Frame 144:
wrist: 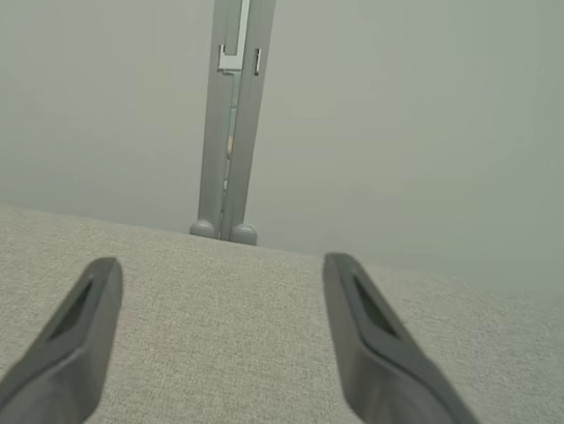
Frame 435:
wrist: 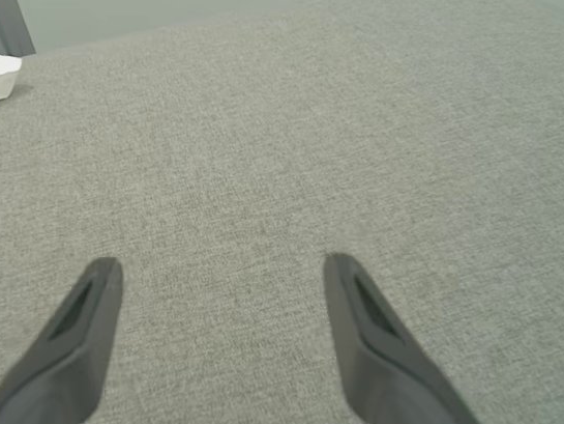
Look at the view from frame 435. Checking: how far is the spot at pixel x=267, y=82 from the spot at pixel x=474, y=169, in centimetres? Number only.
12.6
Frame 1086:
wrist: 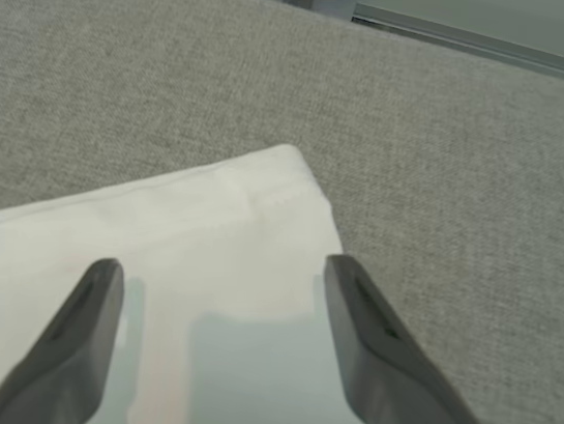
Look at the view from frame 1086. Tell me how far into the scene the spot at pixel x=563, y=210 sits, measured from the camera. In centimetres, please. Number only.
17.0
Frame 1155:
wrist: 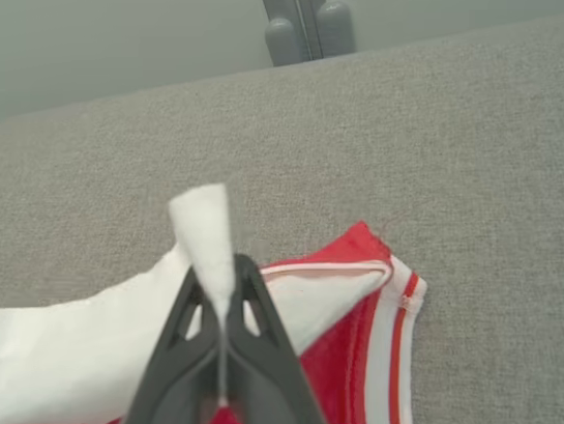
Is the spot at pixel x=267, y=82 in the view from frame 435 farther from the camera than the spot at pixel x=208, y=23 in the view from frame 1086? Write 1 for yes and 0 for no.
1
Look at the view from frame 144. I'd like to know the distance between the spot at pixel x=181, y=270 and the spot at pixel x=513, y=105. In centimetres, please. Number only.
52.7
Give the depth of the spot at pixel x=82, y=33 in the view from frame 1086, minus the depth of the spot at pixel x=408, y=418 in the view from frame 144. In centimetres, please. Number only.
9.4
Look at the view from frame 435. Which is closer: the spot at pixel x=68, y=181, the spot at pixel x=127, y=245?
spot at pixel x=127, y=245
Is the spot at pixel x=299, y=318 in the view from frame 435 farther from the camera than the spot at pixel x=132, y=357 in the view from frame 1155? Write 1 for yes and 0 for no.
1
